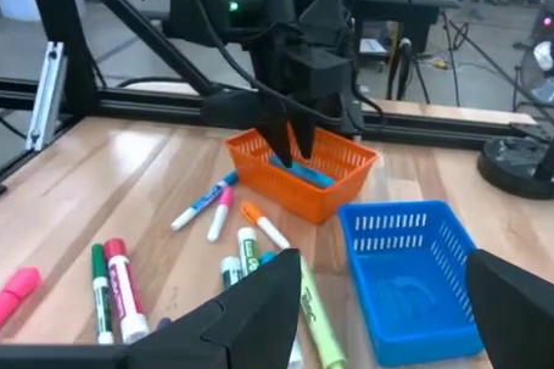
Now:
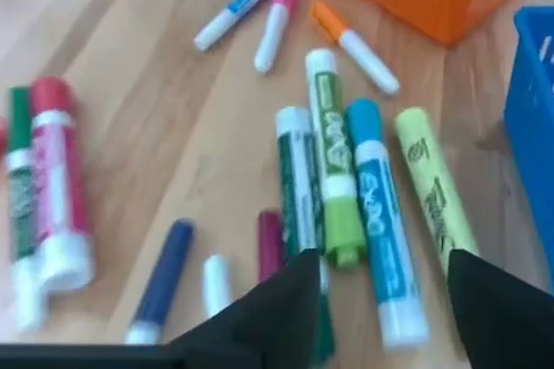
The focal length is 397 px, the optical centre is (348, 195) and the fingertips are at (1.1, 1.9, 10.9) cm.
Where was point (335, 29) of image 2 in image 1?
[255, 217]
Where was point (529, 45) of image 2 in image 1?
[345, 223]
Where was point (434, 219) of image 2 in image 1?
[305, 306]
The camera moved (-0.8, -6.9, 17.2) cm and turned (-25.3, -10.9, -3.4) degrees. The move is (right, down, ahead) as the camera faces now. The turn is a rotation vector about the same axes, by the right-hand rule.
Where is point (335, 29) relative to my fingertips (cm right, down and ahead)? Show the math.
In image 1: (255, 217)
Lens distortion: small
Without the rotation = (255, 217) rotated by (25.3, 10.9, 3.4) degrees = (333, 31)
Parallax in x = 333 - 335 = -2 px, too small to triangulate
Estimated depth ≈ 23.8 cm
Right of the camera = (x - centre x) · depth / focal length = (335 - 348) · 23.8 / 397 = -0.8 cm
Down from the camera = (y - centre y) · depth / focal length = (29 - 195) · 23.8 / 397 = -10.0 cm
Offset = (right, down, depth) - fingertips = (-0.8, -10.0, 23.8) - (1.1, 1.9, 10.9) = (-1.9, -11.9, 12.9) cm
Between the fingers? no
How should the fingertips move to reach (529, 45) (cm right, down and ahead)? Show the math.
In image 1: (345, 223)
Lens distortion: small
Without the rotation = (345, 223) rotated by (25.3, 10.9, 3.4) degrees = (429, 41)
Parallax in x = 429 - 529 = -100 px
Pixels from centre = 429 - 348 = 81 px
Depth = (focal length · move right - pixels from centre · move ahead) / parallax = (397 · (-0.8) - 81 · 17.2) / (-100) = (-317.6 - 1393.2) / (-100) = -1710.8 / (-100) = 17.1 cm
Right of the camera = (x - centre x) · depth / focal length = (529 - 348) · 17.1 / 397 = 7.8 cm
Down from the camera = (y - centre y) · depth / focal length = (45 - 195) · 17.1 / 397 = -6.5 cm
Offset = (right, down, depth) - fingertips = (7.8, -6.5, 17.1) - (1.1, 1.9, 10.9) = (6.7, -8.4, 6.2) cm
Between the fingers? no
